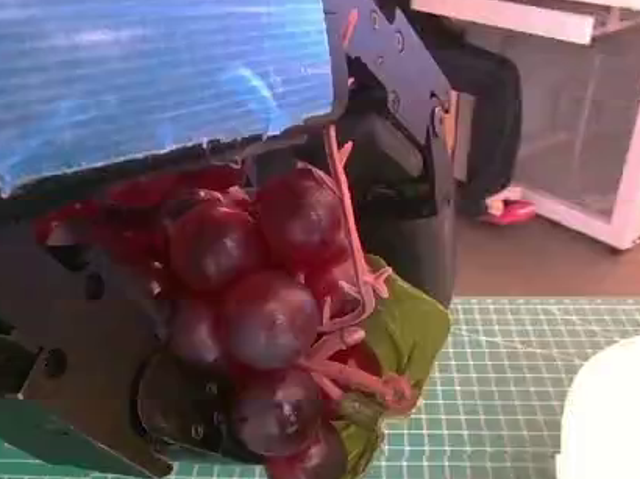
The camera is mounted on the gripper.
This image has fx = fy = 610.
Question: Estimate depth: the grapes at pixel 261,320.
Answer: ~8.8cm

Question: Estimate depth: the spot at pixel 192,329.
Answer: ~9.1cm

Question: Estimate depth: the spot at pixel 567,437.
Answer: ~22.4cm

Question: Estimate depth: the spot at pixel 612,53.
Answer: ~159.4cm

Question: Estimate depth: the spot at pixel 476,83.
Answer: ~180.3cm

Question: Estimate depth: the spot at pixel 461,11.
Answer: ~158.7cm

